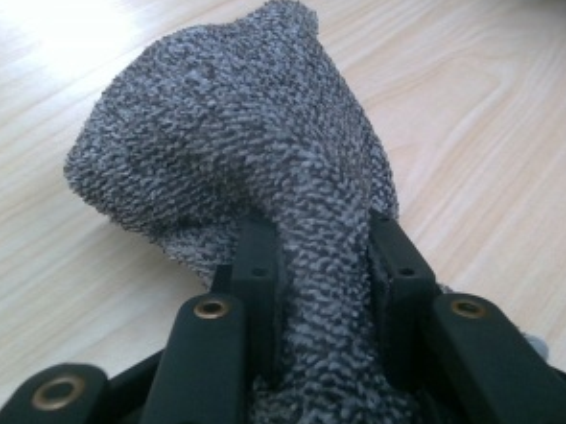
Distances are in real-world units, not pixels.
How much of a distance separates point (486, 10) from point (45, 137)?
25.4 centimetres

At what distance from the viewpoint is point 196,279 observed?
5.87 inches

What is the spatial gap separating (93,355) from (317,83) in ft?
0.357

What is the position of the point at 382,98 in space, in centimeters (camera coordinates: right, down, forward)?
(4.9, -5.6, 20.6)

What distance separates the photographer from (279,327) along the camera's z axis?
7.7cm

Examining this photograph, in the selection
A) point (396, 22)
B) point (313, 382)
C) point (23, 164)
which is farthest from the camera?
point (396, 22)

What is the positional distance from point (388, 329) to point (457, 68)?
0.193 m

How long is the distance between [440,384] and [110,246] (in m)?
0.124

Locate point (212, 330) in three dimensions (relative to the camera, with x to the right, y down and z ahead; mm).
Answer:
(-11, 18, 64)

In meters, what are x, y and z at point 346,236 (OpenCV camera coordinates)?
(0.013, 0.005, 0.086)

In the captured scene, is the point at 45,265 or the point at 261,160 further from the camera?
the point at 45,265

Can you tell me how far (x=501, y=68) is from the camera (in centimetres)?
22.7

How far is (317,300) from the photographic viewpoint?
7.9cm

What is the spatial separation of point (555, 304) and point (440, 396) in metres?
0.119

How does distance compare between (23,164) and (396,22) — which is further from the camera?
(396,22)

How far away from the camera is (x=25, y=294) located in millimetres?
140

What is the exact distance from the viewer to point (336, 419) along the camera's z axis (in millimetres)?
69

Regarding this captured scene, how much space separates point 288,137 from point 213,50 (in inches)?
1.20

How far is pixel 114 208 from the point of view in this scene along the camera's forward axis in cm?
10.9

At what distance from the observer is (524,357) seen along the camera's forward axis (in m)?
0.058

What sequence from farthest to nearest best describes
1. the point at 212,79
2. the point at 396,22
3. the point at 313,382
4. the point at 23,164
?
the point at 396,22 > the point at 23,164 > the point at 212,79 > the point at 313,382

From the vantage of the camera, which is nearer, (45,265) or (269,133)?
(269,133)

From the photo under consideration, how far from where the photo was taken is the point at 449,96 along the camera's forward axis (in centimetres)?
21.1
